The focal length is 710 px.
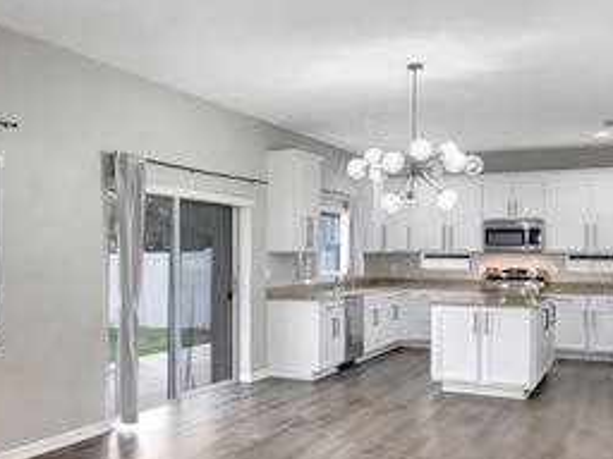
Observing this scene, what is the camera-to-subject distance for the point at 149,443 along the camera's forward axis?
496 cm

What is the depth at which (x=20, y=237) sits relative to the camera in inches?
177

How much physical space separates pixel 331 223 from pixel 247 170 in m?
2.60

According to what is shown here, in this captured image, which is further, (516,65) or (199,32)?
(516,65)

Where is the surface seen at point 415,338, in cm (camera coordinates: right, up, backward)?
(149, -159, -1061)

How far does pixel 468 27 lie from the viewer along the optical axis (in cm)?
477

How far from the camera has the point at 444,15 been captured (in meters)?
4.53

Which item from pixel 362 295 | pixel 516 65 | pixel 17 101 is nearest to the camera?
pixel 17 101

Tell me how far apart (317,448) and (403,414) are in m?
1.38

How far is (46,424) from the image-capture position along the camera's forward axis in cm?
467

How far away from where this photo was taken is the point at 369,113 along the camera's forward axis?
7.58m

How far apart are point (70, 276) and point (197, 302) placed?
2159 mm

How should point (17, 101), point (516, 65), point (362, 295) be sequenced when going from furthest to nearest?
point (362, 295) > point (516, 65) > point (17, 101)

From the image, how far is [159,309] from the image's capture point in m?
6.46

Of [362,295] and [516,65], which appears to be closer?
[516,65]

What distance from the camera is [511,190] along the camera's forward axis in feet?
34.2

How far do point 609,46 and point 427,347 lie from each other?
593cm

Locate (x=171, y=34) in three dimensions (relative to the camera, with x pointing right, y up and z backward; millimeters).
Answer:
(-923, 1297, -4711)

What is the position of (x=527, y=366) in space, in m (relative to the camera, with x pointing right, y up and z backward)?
(1.98, -1.28, -6.92)

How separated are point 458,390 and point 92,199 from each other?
4.10 metres

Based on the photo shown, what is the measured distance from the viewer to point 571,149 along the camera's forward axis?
10.6 m

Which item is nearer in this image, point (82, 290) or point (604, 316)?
point (82, 290)

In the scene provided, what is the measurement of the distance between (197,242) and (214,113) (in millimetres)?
1266
